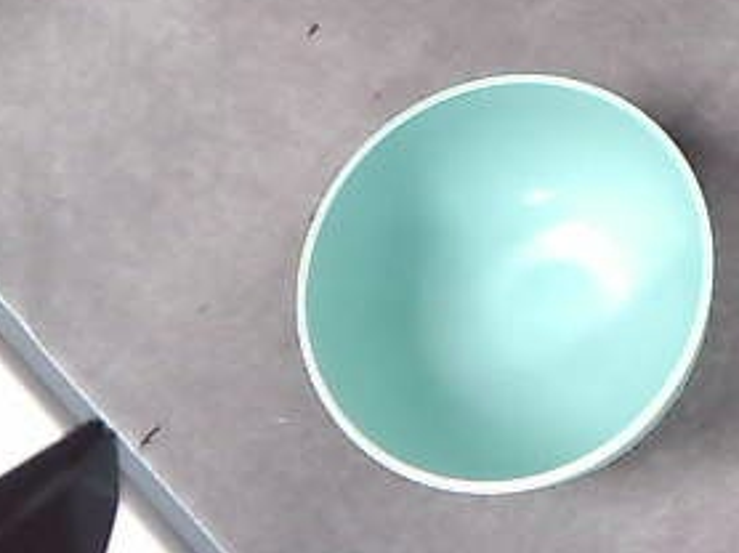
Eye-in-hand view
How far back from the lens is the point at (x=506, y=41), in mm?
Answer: 416 mm
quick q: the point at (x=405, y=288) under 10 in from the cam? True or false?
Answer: false
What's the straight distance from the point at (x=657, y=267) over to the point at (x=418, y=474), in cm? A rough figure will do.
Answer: 10 cm
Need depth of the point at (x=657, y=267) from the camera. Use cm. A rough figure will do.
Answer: 35 cm
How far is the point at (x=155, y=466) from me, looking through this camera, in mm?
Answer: 416 mm
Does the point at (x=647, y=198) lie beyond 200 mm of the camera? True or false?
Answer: true
